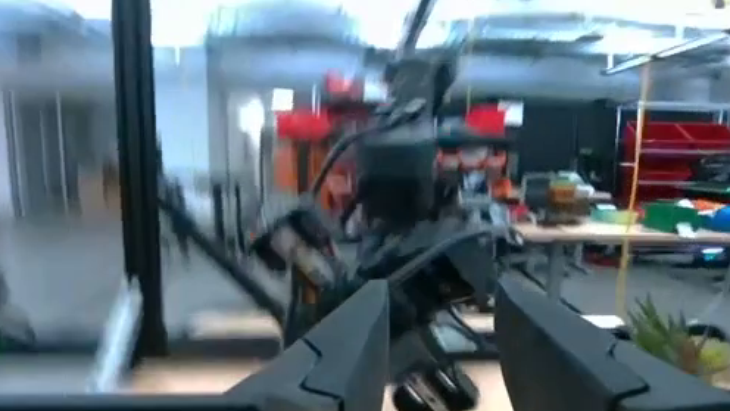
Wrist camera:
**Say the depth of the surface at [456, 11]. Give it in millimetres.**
4718mm

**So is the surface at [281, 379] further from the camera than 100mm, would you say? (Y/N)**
N

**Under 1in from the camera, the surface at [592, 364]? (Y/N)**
N

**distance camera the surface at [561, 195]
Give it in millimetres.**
2624mm

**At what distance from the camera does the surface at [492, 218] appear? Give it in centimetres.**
219.4cm

